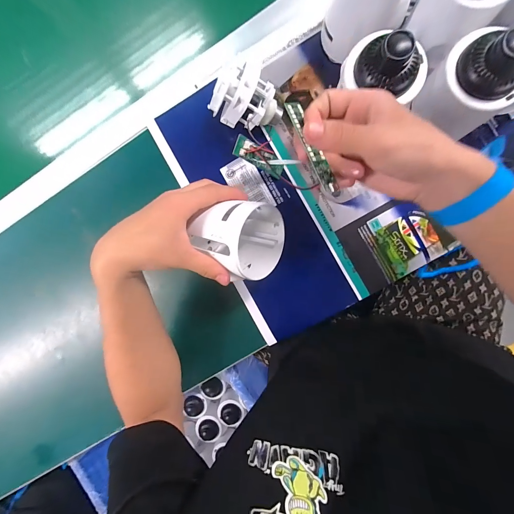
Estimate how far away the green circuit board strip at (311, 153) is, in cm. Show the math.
Endpoints: (289, 101), (333, 195)
Real span ≈ 8.4 cm
Span in the image = √((333 − 289)² + (195 − 101)²) = 104 px
Focal length ≈ 260 px
Distance from the camera = focal length × real span / span in the image = 260 × 8.4 / 104 = 21.0 cm
